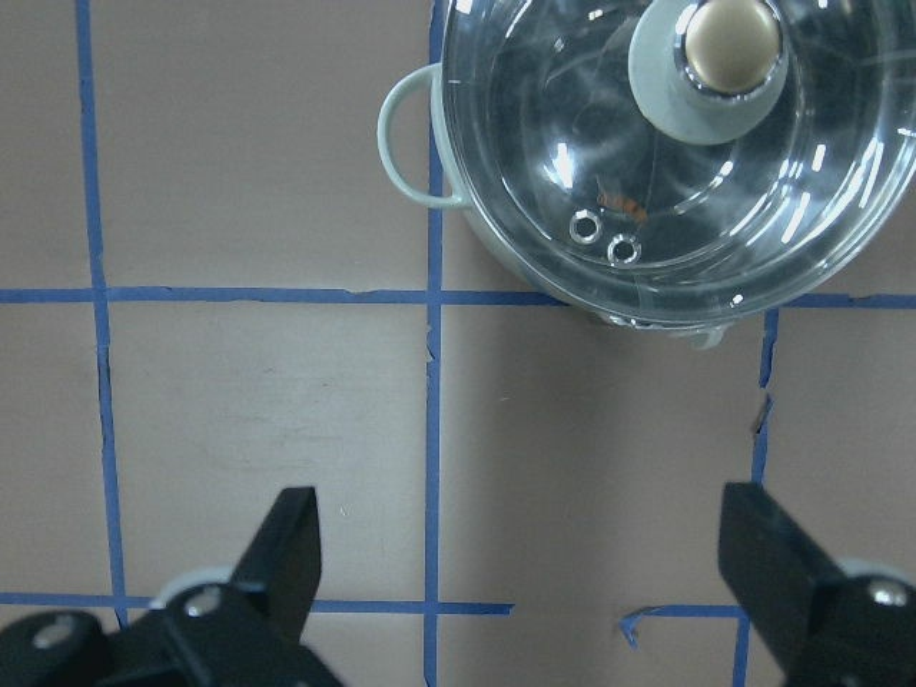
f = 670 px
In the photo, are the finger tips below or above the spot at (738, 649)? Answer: Above
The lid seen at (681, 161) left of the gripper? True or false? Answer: False
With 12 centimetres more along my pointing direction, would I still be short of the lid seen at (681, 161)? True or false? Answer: True
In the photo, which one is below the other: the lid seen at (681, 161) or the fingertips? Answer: The fingertips
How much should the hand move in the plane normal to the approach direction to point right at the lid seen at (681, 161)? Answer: Right by 11.3 centimetres and up by 9.5 centimetres
